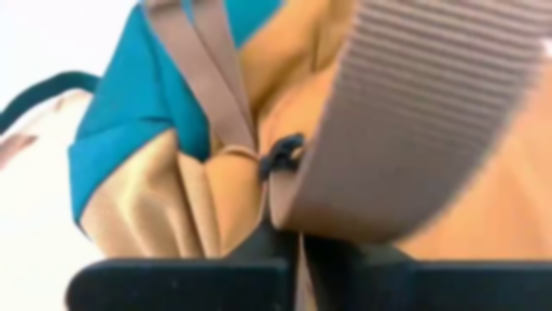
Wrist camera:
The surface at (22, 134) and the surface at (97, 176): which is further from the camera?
surface at (22, 134)
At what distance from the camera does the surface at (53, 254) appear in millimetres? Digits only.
179
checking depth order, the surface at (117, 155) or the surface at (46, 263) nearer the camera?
surface at (117, 155)
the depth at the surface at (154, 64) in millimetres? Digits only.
141
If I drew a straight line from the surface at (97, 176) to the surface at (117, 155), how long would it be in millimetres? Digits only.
13
